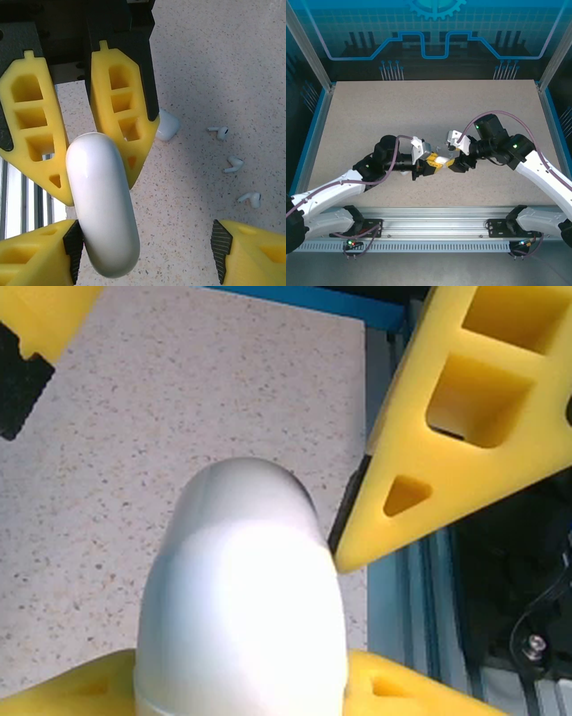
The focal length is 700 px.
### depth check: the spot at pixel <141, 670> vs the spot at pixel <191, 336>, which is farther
The spot at pixel <191, 336>

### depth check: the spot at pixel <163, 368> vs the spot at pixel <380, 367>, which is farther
The spot at pixel <380, 367>

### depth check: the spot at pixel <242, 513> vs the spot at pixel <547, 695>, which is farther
The spot at pixel <547, 695>

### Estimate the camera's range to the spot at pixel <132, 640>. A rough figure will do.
14 inches

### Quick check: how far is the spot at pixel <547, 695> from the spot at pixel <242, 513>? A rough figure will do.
14 inches

